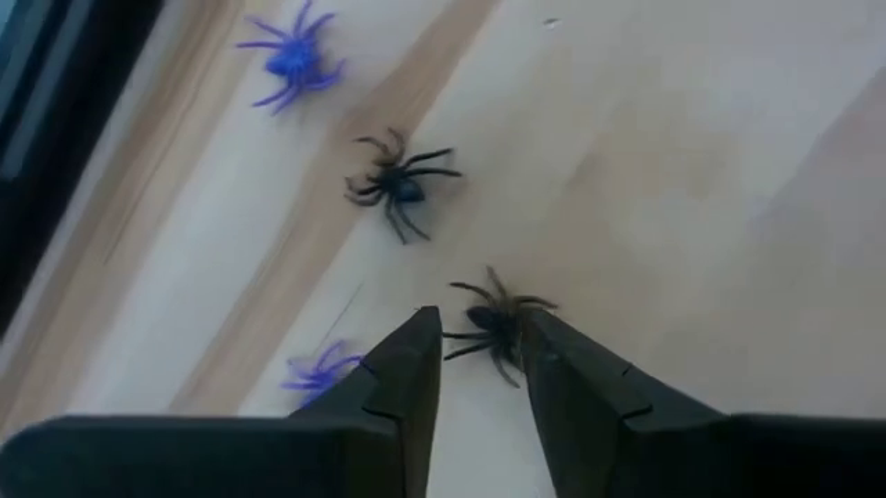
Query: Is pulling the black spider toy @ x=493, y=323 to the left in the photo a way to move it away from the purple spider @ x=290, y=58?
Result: no
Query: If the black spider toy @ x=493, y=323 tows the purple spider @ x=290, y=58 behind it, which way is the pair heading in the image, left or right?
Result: right
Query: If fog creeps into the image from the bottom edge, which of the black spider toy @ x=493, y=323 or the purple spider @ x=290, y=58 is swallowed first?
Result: the black spider toy
